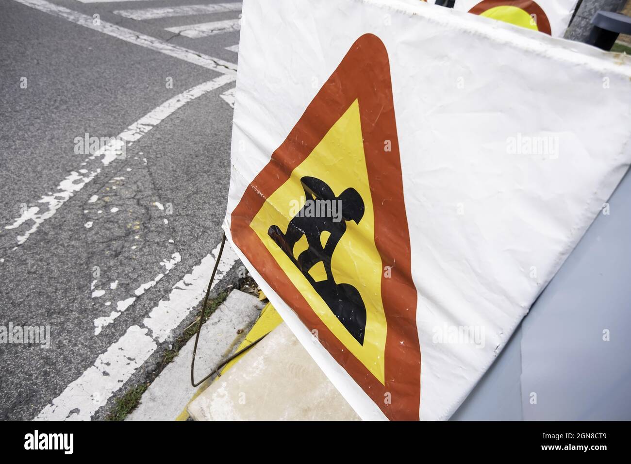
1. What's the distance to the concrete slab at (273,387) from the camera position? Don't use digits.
One hundred nine centimetres.
